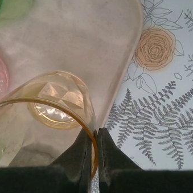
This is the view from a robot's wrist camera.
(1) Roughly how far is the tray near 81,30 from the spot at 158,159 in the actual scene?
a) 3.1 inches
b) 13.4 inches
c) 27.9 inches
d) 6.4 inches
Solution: d)
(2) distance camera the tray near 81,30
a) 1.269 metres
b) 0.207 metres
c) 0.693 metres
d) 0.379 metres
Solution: b)
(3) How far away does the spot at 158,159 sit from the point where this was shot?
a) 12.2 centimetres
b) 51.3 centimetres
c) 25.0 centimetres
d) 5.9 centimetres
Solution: c)
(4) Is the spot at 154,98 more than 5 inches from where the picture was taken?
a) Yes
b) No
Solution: a)
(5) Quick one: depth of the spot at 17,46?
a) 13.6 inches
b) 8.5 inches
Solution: b)
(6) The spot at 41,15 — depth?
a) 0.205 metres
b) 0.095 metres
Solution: a)
